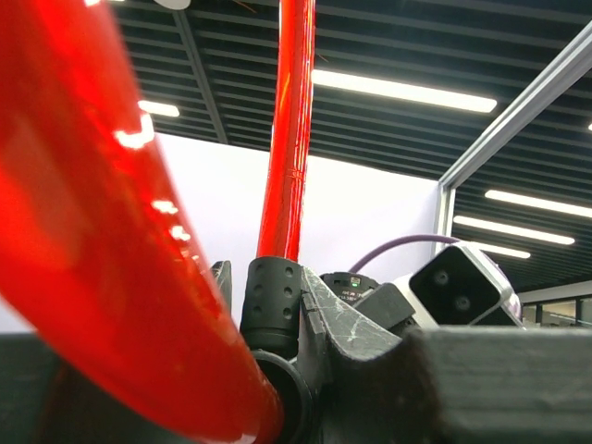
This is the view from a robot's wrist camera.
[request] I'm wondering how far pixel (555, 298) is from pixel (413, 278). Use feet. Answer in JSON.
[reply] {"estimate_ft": 18.0}
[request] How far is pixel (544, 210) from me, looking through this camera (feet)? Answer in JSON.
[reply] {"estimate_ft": 11.7}
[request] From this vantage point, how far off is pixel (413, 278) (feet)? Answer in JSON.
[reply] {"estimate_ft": 0.8}
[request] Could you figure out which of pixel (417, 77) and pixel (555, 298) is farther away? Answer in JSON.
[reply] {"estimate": "pixel (555, 298)"}
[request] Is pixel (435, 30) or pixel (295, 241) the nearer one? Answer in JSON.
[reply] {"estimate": "pixel (295, 241)"}
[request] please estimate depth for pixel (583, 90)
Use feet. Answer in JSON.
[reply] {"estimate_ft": 7.7}
